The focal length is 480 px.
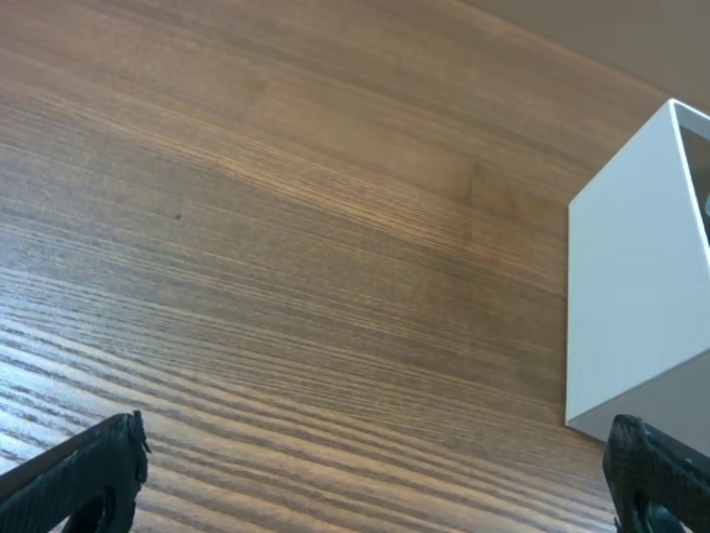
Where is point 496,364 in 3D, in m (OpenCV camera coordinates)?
(0.078, 0.054, 0.260)

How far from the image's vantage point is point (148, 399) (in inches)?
7.91

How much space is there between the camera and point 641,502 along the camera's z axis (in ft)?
0.263

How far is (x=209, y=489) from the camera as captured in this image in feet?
0.616

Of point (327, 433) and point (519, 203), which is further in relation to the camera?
point (519, 203)

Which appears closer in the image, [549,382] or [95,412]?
[95,412]

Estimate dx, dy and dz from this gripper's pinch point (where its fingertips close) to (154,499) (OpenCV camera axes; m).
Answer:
(-0.078, 0.053, 0.086)

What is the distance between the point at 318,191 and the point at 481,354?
0.136 meters

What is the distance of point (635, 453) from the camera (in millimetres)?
82

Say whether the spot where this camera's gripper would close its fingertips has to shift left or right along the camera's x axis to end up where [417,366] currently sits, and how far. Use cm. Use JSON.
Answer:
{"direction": "right", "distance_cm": 2.9}

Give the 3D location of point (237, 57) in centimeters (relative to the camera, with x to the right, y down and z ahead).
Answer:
(-8.5, -15.2, 35.2)

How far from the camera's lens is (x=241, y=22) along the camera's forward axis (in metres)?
0.379

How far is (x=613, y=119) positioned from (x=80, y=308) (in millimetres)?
496

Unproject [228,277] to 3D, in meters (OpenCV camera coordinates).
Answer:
(-0.063, 0.006, 0.244)

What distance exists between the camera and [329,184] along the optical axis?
0.994ft

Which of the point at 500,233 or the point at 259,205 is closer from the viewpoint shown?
the point at 259,205

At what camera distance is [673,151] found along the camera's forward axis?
251 millimetres

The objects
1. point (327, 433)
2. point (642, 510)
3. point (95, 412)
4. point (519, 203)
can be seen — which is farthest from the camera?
point (519, 203)

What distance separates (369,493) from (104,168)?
0.696ft

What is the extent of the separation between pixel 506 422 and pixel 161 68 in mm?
303

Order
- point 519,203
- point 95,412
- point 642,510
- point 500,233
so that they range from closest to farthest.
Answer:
point 642,510 → point 95,412 → point 500,233 → point 519,203

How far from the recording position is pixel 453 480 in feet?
0.709

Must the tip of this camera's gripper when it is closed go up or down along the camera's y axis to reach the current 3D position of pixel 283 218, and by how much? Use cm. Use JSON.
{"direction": "up", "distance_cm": 6.1}

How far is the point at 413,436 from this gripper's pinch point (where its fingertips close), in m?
0.138

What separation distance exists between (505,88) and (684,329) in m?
0.319

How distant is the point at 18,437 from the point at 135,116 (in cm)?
18.7

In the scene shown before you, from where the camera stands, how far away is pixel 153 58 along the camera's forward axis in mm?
325
